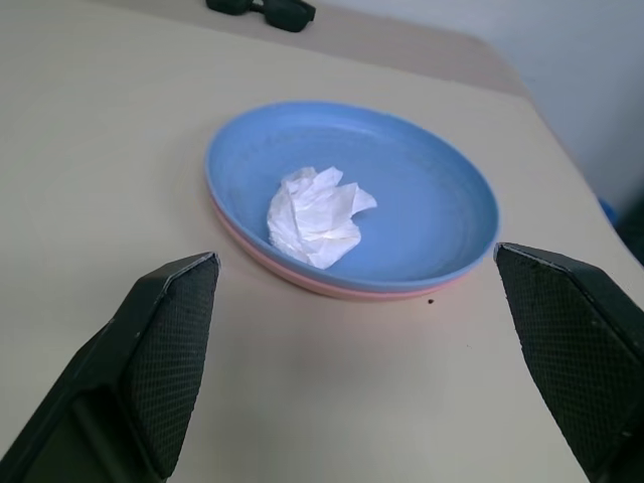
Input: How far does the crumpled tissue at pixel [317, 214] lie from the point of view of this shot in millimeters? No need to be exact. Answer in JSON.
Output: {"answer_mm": 243}
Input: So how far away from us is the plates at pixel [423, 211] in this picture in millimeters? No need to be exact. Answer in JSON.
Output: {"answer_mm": 294}
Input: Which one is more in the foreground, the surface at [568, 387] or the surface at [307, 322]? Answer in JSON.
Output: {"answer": "surface at [568, 387]"}
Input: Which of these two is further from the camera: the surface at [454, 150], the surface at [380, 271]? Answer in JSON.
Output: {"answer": "surface at [454, 150]"}
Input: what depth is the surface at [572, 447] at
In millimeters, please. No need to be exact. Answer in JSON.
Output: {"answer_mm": 72}
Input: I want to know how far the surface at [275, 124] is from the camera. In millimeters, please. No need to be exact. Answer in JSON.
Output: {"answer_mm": 312}
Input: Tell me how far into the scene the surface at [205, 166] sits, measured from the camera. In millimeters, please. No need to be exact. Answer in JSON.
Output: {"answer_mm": 235}
